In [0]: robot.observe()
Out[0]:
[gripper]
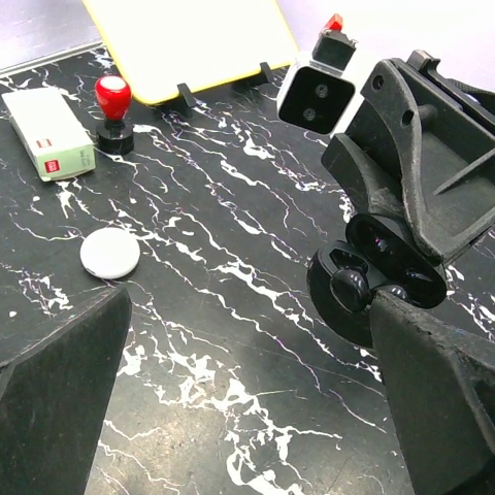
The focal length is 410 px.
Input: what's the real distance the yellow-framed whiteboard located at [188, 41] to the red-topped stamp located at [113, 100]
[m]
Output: 0.178 meters
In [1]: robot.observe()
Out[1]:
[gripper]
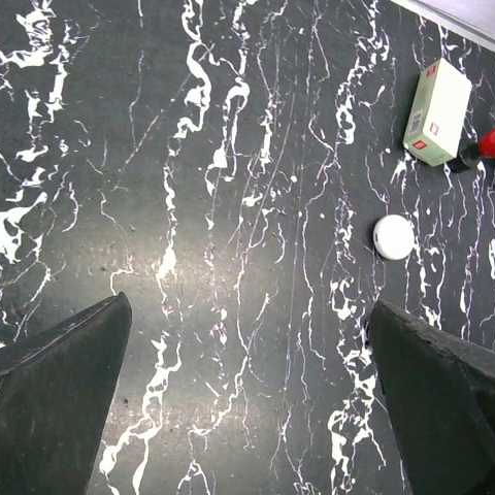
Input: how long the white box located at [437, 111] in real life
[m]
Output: 0.120 meters
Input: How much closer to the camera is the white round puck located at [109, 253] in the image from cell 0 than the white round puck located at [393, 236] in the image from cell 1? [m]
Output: 0.090 meters
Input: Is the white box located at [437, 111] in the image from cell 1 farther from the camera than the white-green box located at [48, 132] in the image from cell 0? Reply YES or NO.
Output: YES
